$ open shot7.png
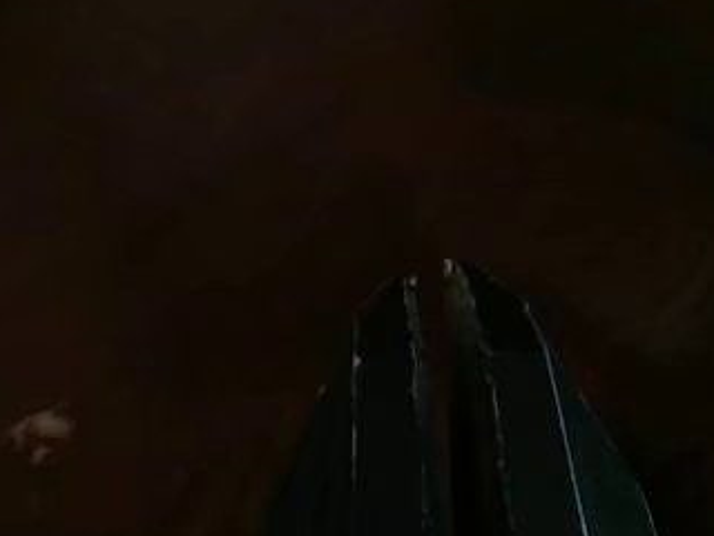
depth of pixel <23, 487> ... 205 mm.
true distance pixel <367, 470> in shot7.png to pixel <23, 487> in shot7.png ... 152 mm.
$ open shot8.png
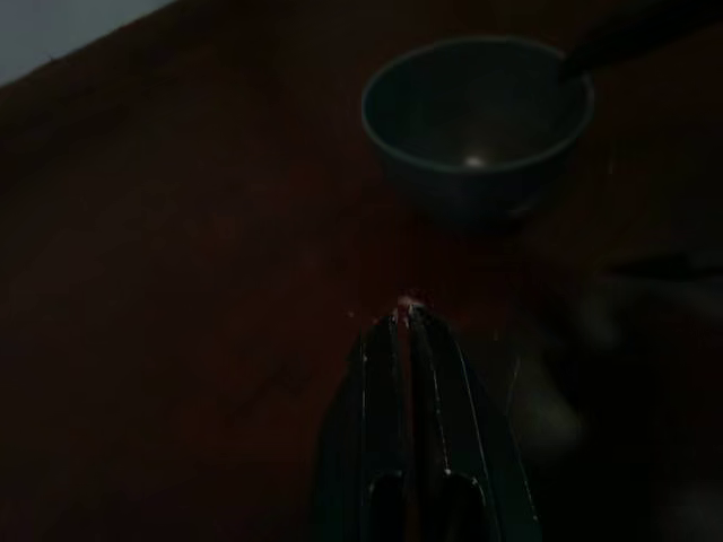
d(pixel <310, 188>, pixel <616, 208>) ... 180 mm.
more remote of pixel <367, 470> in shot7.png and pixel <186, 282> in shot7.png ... Pixel <186, 282> in shot7.png.
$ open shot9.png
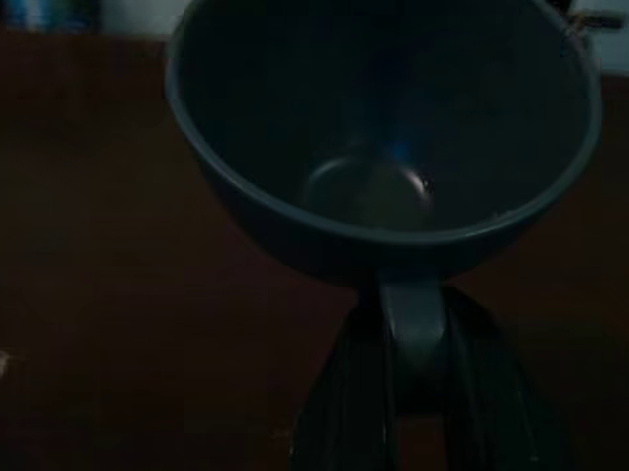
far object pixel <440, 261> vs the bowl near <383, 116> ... The bowl near <383, 116>.
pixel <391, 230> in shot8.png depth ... 258 mm.
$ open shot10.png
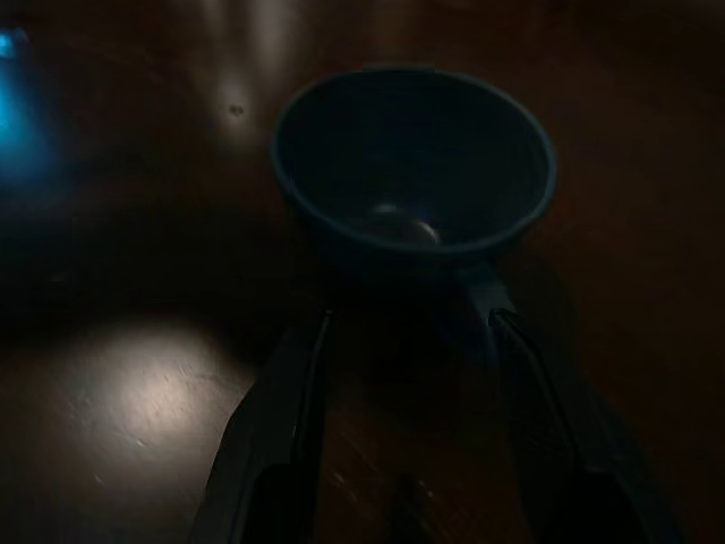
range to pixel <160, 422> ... 175 mm.
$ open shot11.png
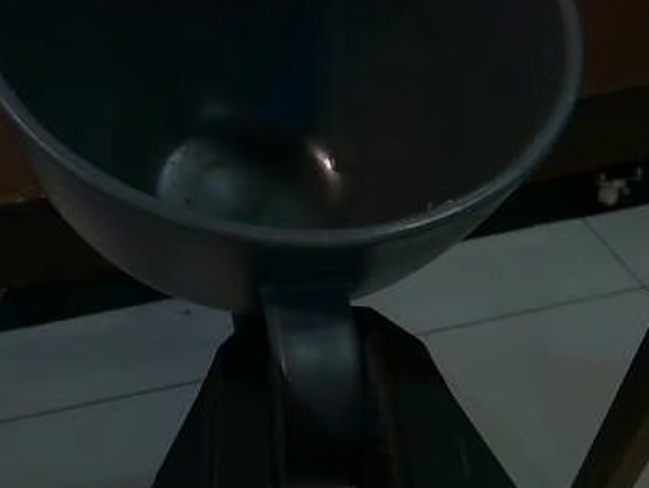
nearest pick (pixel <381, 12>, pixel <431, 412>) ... Pixel <431, 412>.
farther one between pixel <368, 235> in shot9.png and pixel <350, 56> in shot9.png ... Pixel <350, 56> in shot9.png.
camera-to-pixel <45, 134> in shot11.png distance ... 81 mm.
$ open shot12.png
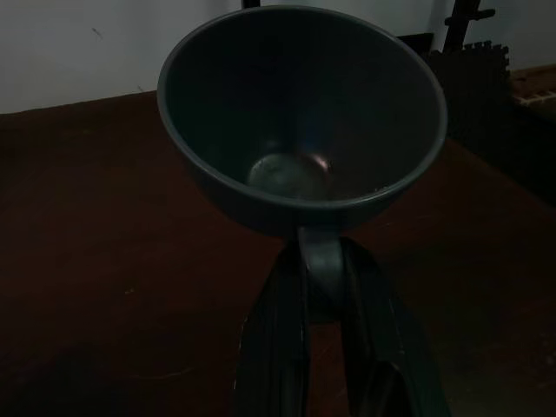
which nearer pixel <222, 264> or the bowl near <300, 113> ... The bowl near <300, 113>.
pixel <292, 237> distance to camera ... 102 mm.
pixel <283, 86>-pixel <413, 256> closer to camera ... Pixel <283, 86>.
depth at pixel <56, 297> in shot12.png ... 264 mm.
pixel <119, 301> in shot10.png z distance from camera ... 209 mm.
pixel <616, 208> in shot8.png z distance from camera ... 235 mm.
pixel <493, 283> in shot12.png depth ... 258 mm.
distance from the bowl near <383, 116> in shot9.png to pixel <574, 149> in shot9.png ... 72 mm.
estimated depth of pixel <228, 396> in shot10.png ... 183 mm.
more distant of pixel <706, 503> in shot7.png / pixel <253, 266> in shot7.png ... Pixel <253, 266> in shot7.png.
